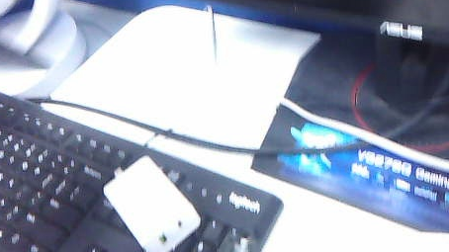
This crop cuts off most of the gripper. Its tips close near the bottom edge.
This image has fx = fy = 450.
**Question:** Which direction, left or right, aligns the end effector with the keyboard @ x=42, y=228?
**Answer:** left

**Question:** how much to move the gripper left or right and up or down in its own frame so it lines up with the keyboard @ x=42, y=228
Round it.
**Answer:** left 20 cm, then down 24 cm

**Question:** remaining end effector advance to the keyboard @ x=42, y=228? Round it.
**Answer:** 19 cm

